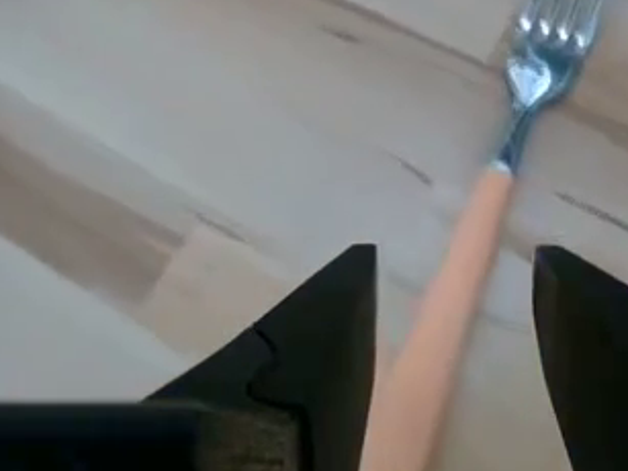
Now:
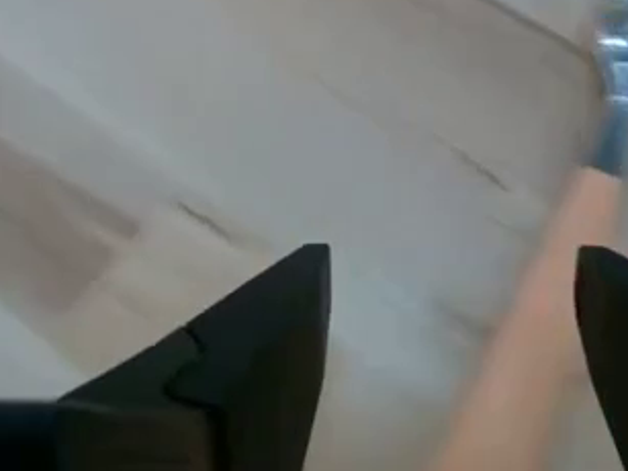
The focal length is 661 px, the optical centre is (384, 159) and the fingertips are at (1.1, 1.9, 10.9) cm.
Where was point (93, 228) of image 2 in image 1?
[154, 243]
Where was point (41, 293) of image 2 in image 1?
[123, 290]
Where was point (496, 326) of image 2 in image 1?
[425, 287]
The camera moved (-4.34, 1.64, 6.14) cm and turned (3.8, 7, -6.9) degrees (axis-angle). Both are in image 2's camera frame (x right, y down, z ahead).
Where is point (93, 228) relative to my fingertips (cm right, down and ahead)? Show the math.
In image 1: (154, 243)
Lens distortion: small
With the camera's turn undone = (154, 243) rotated by (-3.8, -7, 6.9) degrees = (44, 258)
Disparity in x = 44 - 93 = -49 px
Pixels from centre = 44 - 384 = -340 px
Depth = (focal length * move right - pixels from centre * move ahead) / disparity = (661 * (-4.34) - (-340) * 6.14) / (-49) = (-2868.74 - (-2087.6)) / (-49) = -781.14 / (-49) = 15.9 cm
Right of the camera = (x - centre x) * depth / focal length = (93 - 384) * 15.9 / 661 = -7.0 cm
Down from the camera = (y - centre y) * depth / focal length = (228 - 159) * 15.9 / 661 = 1.7 cm
From the fingertips = (right, down, depth) - fingertips = (-7.0, 1.7, 15.9) - (1.1, 1.9, 10.9) = (-8.1, -0.2, 5.0) cm
Is that point where the fingertips would close? no
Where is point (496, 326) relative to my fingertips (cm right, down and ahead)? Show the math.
In image 1: (425, 287)
Lens distortion: small
With the camera's turn undone = (425, 287) rotated by (-3.8, -7, 6.9) degrees = (326, 332)
Disparity in x = 326 - 496 = -170 px
Pixels from centre = 326 - 384 = -58 px
Depth = (focal length * move right - pixels from centre * move ahead) / disparity = (661 * (-4.34) - (-58) * 6.14) / (-170) = (-2868.74 - (-356.12)) / (-170) = -2512.62 / (-170) = 14.8 cm
Right of the camera = (x - centre x) * depth / focal length = (496 - 384) * 14.8 / 661 = 2.5 cm
Down from the camera = (y - centre y) * depth / focal length = (326 - 159) * 14.8 / 661 = 3.7 cm
From the fingertips = (right, down, depth) - fingertips = (2.5, 3.7, 14.8) - (1.1, 1.9, 10.9) = (1.4, 1.8, 3.9) cm
Is that point where the fingertips would close? no
